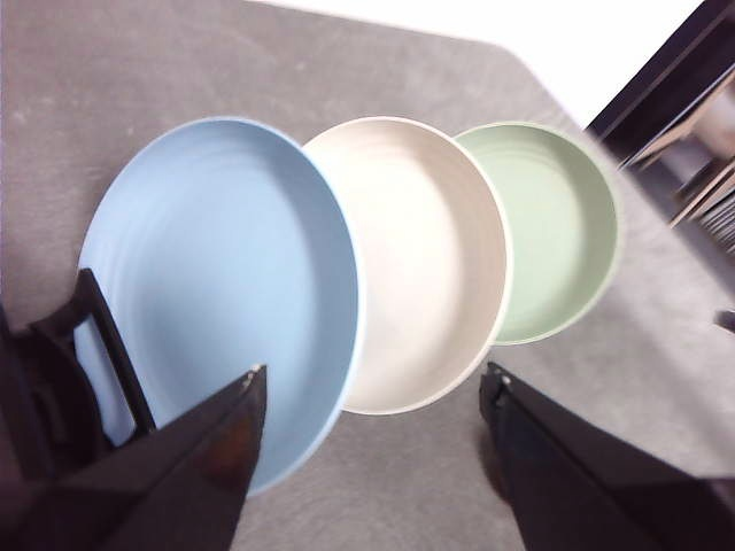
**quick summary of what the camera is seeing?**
A blue, a cream and a pale green dish overlap in a row on a mottled grey surface, with black gripper parts at the bottom and left and blurry clutter at the right edge.

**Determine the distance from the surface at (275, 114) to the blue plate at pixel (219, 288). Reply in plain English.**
That's roughly 326 mm.

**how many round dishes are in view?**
There are three round dishes in view.

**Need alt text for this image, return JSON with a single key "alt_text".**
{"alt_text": "Blue, cream and pale green round dishes overlapping in a row on a grey surface, with black gripper parts in the foreground"}

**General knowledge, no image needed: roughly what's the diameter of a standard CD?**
About 12 cm

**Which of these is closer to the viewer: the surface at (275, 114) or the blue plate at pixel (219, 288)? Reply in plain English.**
The blue plate at pixel (219, 288) is in front.

